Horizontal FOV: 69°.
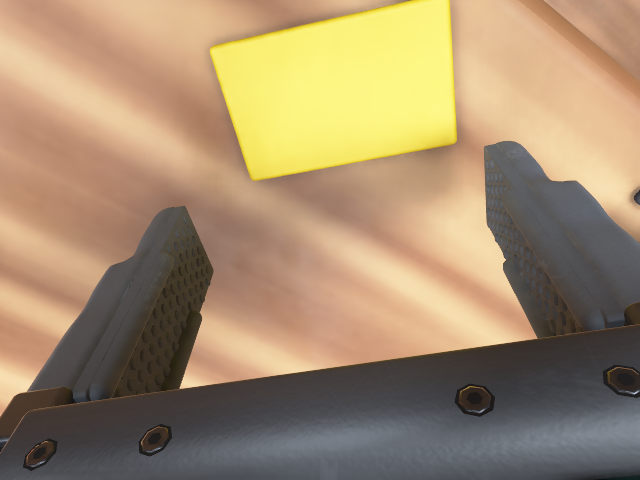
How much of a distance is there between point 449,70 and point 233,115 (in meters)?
0.072

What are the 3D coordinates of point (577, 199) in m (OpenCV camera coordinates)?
(0.058, -0.009, 0.105)

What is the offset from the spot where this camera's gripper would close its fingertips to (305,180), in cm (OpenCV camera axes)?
(-1.1, -1.4, 2.1)

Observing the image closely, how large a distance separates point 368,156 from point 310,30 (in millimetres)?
46

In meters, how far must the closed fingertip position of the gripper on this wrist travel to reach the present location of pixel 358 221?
0.032

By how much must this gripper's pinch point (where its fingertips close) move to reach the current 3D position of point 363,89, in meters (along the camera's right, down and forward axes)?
(0.009, -0.040, -0.002)

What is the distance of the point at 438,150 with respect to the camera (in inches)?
6.57

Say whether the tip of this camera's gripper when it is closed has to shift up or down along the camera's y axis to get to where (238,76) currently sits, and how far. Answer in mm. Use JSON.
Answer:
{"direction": "up", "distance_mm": 44}

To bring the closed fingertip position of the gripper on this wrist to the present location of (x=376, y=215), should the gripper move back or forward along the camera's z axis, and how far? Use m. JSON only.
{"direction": "forward", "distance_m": 0.029}

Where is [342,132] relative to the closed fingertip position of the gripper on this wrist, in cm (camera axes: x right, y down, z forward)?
(0.2, -2.8, 0.6)

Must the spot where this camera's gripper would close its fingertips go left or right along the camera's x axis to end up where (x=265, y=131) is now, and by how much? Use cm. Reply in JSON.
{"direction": "left", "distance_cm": 2.4}

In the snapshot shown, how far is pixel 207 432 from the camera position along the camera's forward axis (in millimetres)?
64

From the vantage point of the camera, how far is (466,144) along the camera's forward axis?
16.5 cm

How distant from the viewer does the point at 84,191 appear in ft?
0.588

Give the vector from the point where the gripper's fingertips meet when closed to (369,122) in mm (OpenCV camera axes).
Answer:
(11, -31, 4)

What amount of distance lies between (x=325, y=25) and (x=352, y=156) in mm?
44

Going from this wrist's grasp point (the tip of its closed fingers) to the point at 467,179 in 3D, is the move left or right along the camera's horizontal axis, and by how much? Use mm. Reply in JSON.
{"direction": "right", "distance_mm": 49}

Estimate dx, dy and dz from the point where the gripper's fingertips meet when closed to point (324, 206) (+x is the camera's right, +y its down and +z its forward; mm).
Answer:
(-4, -4, 27)

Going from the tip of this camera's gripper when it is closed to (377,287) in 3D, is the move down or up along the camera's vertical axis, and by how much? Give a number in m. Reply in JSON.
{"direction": "down", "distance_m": 0.029}

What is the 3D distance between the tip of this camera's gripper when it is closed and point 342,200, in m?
0.027
